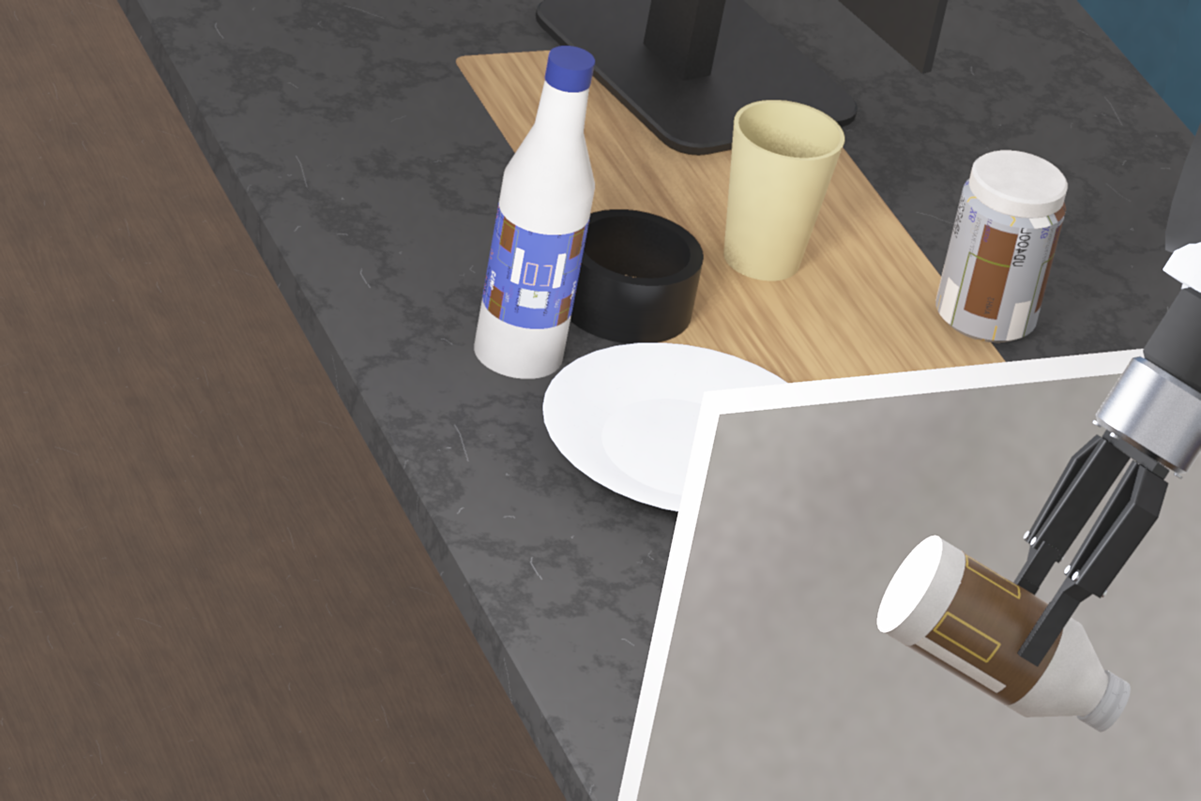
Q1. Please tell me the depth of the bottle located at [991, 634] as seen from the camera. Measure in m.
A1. About 2.30 m

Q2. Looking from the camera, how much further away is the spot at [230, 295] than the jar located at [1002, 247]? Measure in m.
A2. About 1.35 m

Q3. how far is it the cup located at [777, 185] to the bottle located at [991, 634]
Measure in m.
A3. About 0.80 m

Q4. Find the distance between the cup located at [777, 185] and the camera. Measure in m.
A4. About 3.06 m

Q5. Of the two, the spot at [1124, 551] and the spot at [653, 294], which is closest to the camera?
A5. The spot at [1124, 551]

